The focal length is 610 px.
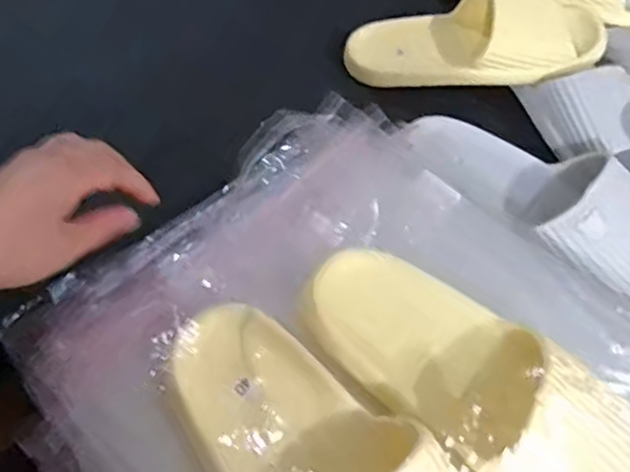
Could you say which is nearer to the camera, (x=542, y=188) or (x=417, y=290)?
(x=417, y=290)

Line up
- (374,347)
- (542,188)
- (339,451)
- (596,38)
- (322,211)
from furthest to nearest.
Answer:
1. (596,38)
2. (542,188)
3. (322,211)
4. (374,347)
5. (339,451)

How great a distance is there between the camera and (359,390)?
40.2 centimetres

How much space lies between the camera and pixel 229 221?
1.552 ft

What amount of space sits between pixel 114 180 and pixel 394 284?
0.667 feet

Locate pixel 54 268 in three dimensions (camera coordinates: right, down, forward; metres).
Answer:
(-0.156, 0.018, 0.362)

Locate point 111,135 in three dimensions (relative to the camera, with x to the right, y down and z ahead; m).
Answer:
(-0.296, -0.147, 0.853)

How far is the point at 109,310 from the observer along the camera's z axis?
422 mm

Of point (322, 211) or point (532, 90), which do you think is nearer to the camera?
point (322, 211)

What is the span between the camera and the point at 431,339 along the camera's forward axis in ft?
1.398

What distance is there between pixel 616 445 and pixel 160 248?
1.007 ft

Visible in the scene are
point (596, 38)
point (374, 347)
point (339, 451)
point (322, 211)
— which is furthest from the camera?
point (596, 38)

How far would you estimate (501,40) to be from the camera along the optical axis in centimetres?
59.3

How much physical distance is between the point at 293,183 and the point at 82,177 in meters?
0.182

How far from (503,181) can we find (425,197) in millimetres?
113

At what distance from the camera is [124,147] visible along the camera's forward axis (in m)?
0.860

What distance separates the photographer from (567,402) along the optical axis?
1.181 ft

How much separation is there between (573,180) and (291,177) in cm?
24.9

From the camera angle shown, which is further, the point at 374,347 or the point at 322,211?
the point at 322,211

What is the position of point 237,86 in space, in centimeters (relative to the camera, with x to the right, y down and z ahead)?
(-11.9, -23.0, 90.2)

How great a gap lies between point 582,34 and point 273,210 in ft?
1.259

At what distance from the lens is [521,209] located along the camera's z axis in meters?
0.548

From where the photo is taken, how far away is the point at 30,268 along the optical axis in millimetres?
350
